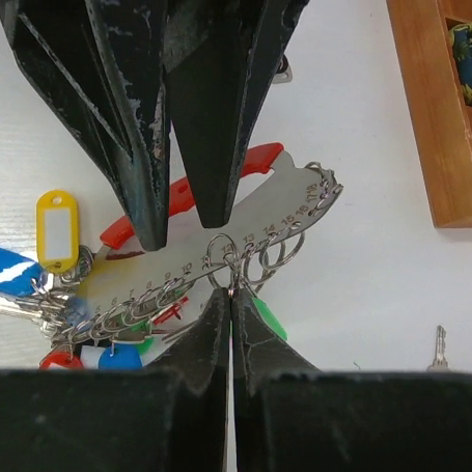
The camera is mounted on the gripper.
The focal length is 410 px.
1. how far do the fingers have to go forward to get to the yellow tag @ (56, 206)
No need to be exact. Reply in plain English.
Projected onto the approach axis, the distance from the fingertips to the yellow tag @ (56, 206) comes to 8 centimetres.
2. Is the yellow tag @ (56, 206) further left than the gripper is?
yes
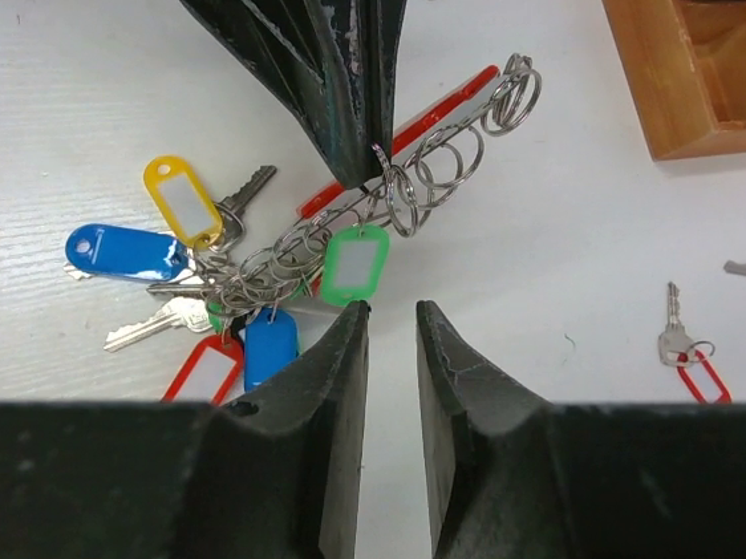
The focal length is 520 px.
3. how far do the fingers have to go forward to get to the green tag @ (356, 252)
No need to be exact. Reply in plain English.
Projected onto the approach axis, the distance from the fingertips to the green tag @ (356, 252) comes to 3 centimetres.
4. Is the red tag @ (211, 369) further left than the gripper is?
yes
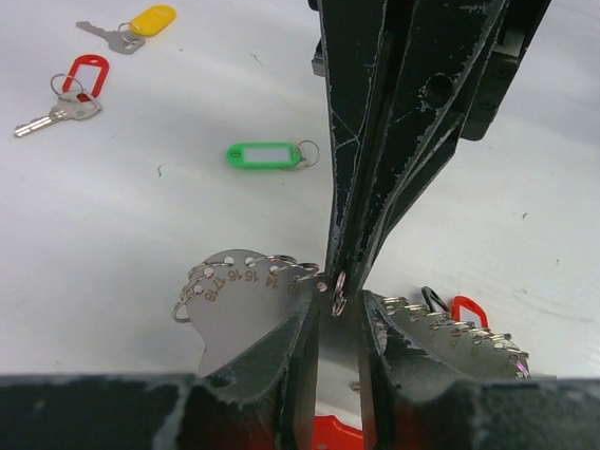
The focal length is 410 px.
5. how far do the fingers have to go forward to get to the yellow tag @ (157, 16)
No need to be exact. Reply in plain English.
Projected onto the approach axis, the distance from the fingertips to the yellow tag @ (157, 16) comes to 28 centimetres.
6. Is the green tag @ (246, 155) further left than the gripper is?
yes
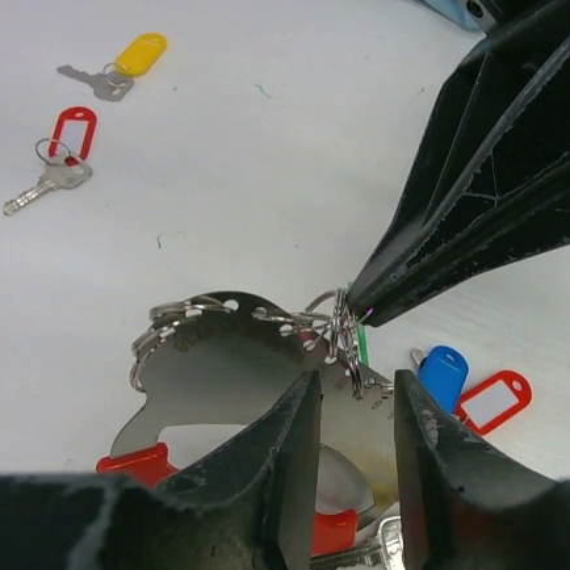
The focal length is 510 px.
7. how far do the fingers have to go forward to get to the yellow tag @ (143, 51)
No need to be exact. Reply in plain English.
Projected onto the approach axis, the distance from the fingertips to the yellow tag @ (143, 51) comes to 29 centimetres.
8. Is the red tag @ (501, 397) further left than the gripper is?
no
